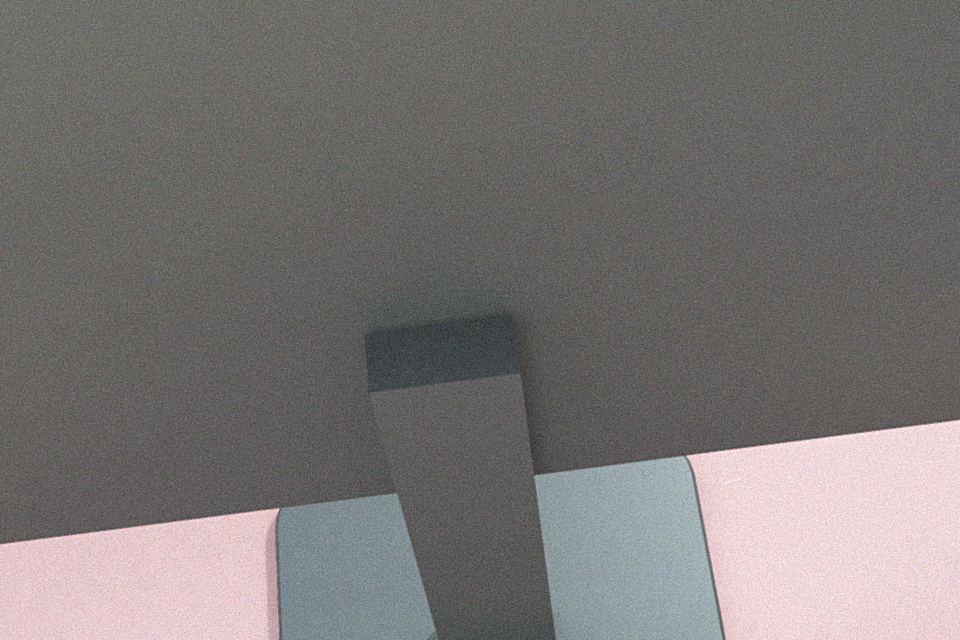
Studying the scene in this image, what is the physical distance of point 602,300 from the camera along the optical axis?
0.632m

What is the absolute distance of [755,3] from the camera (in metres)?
0.507

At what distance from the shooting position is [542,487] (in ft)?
2.936

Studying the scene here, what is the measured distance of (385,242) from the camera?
1.932 ft

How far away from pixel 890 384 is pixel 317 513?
0.326 meters

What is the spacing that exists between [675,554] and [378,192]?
367 mm

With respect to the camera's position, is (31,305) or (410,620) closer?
(31,305)

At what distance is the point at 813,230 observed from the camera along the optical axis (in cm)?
60.8

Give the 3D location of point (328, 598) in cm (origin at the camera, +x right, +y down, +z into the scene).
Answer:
(-7.7, 14.1, 87.2)

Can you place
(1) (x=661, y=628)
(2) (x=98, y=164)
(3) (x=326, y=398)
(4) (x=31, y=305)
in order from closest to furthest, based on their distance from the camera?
(2) (x=98, y=164), (4) (x=31, y=305), (3) (x=326, y=398), (1) (x=661, y=628)

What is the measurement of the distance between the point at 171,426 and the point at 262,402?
3.9 centimetres

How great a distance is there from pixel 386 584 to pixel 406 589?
0.035ft

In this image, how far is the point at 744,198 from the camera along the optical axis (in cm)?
58.8

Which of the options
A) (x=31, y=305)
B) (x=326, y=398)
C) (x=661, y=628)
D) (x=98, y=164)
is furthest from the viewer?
(x=661, y=628)

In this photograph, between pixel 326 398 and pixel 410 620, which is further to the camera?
pixel 410 620

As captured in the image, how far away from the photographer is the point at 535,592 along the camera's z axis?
2.557 ft

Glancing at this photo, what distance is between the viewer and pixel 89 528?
742mm

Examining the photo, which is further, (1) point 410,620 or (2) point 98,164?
(1) point 410,620

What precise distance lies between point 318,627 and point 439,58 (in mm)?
425

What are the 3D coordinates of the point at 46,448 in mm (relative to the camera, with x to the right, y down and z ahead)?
(-171, 51, 682)

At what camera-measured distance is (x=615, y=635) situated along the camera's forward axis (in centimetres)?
84.8

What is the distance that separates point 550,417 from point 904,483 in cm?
27.1

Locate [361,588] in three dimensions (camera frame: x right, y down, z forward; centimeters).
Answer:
(-6.0, 13.6, 87.3)
